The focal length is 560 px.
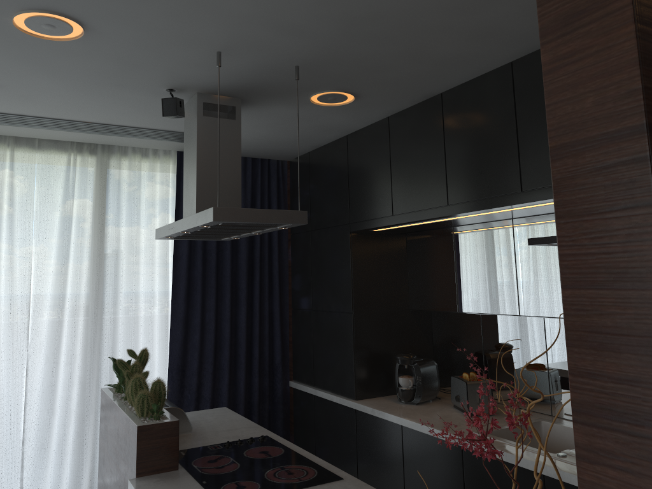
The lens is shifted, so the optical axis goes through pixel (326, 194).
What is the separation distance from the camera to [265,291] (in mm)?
4528

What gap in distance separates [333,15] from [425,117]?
1.19m

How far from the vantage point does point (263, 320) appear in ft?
14.8

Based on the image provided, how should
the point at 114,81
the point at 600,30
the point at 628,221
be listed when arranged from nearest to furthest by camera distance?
the point at 628,221, the point at 600,30, the point at 114,81

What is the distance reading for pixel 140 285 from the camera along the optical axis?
4.15 meters

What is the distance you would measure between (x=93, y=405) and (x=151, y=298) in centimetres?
80

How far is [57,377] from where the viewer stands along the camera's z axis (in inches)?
148

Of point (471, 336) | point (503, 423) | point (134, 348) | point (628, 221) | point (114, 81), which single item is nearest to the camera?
point (628, 221)

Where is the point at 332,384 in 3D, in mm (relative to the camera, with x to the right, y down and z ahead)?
(42, 1332, 3945)

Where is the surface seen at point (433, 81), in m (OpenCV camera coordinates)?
(0.56, -0.59, 2.92)

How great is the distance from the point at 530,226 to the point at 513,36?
1155 mm

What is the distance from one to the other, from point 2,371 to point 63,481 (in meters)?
0.83

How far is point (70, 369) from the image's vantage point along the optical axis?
150 inches

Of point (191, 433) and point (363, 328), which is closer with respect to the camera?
point (191, 433)

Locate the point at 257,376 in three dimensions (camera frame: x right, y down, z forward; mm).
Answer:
(-530, 1411, 4352)

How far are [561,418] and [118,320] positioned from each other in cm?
296

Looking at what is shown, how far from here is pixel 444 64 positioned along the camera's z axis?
2692 millimetres

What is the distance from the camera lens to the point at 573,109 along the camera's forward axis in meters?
0.59

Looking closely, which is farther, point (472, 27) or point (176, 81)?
point (176, 81)

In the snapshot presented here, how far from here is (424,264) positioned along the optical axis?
3.88m

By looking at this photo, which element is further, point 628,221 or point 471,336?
point 471,336

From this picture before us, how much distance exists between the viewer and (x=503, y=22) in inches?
89.0

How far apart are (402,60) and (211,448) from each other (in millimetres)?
2053
